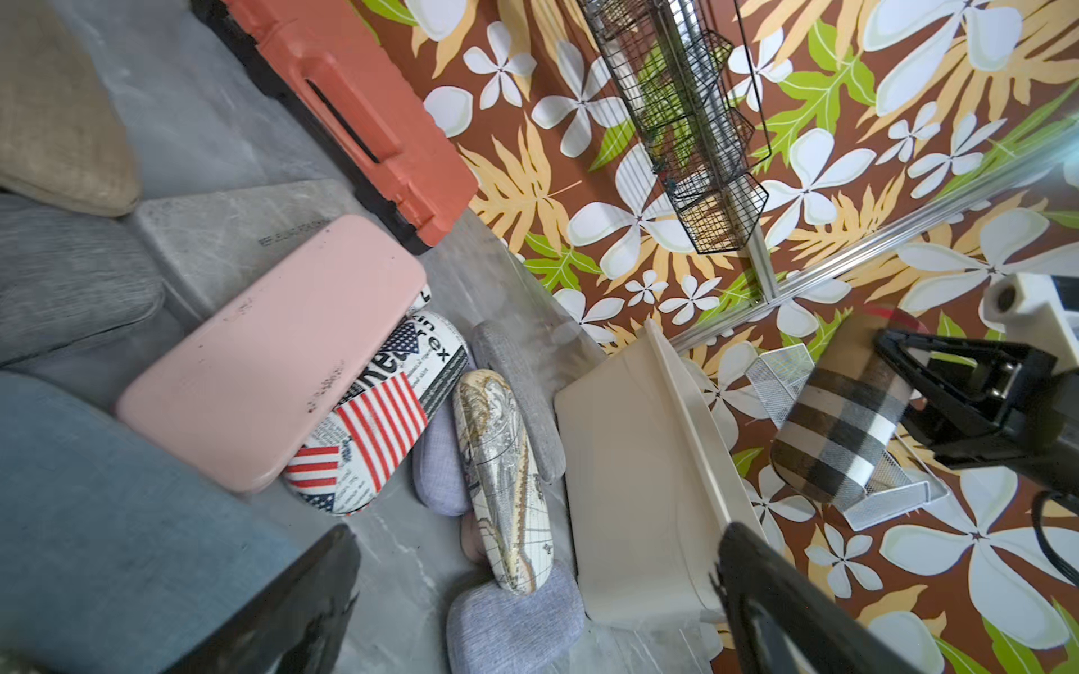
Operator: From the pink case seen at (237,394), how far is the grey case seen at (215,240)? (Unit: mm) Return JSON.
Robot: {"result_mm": 94}
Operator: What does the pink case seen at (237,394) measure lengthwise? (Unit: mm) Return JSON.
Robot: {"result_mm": 158}
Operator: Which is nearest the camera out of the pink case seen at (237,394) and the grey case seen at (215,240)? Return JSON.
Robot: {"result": "pink case"}
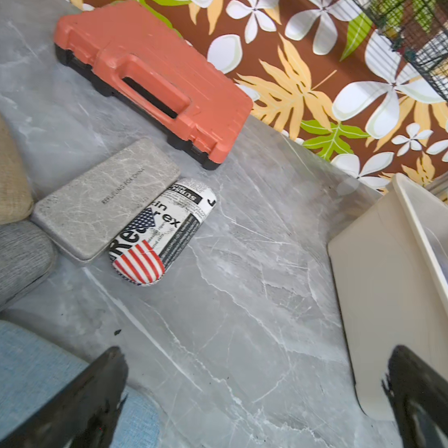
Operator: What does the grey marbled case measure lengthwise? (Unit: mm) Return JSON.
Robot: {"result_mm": 156}
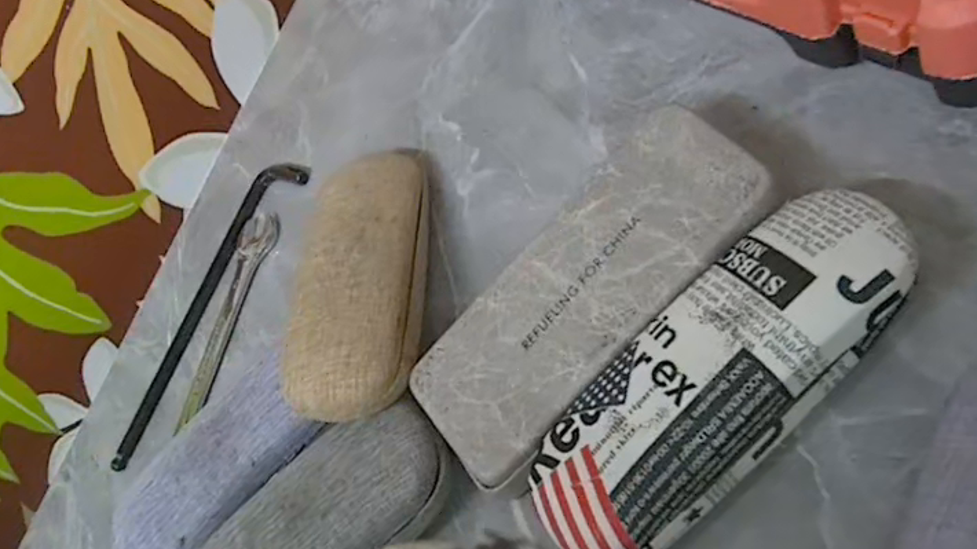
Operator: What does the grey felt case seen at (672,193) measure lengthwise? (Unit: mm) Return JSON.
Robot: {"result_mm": 157}
